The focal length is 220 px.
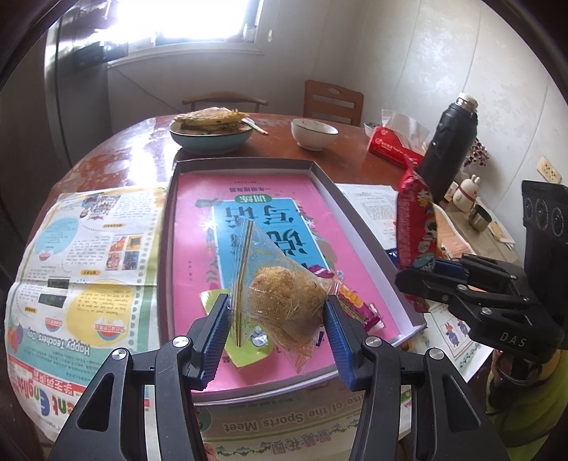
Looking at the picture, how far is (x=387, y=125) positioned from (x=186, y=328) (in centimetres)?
68.5

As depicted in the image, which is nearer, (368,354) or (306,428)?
(368,354)

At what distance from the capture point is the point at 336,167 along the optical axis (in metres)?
0.448

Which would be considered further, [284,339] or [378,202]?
[378,202]

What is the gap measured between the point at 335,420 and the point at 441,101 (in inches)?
47.74

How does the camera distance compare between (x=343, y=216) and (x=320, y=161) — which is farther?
(x=320, y=161)

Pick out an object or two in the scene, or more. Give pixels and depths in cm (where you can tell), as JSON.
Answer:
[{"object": "pink-lined tray", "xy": [245, 163], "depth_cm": 32.4}, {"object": "clear-wrapped pastry", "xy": [284, 301]}]

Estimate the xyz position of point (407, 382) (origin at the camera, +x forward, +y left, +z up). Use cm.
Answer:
(6.0, -4.8, -5.3)

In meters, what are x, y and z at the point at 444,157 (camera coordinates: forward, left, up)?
(0.375, -0.385, 0.199)

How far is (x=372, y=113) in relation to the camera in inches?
43.09

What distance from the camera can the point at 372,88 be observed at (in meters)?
1.013

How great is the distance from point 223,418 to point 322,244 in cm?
21.3

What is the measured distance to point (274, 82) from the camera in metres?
1.090

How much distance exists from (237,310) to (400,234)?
0.112 metres

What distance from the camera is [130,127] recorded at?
1.613 feet

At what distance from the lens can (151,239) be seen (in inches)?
9.02

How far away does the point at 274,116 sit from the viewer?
2.205 ft

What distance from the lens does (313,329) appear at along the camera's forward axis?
107 millimetres
